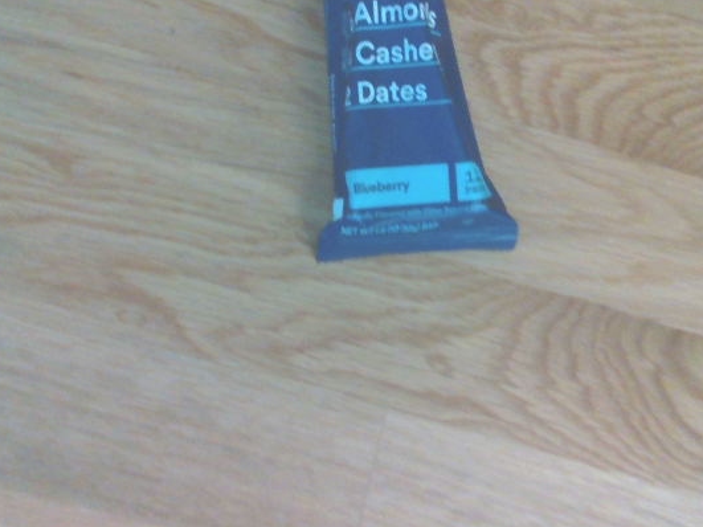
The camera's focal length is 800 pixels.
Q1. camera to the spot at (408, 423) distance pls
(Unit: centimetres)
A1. roughly 26.4 centimetres

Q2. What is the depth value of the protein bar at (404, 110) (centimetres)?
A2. roughly 23.8 centimetres

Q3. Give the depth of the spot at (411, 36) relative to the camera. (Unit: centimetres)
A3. roughly 23.7 centimetres

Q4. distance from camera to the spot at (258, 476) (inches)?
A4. roughly 10.1 inches

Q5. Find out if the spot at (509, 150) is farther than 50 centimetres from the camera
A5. no

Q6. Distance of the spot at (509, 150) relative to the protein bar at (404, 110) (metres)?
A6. roughly 0.050 metres

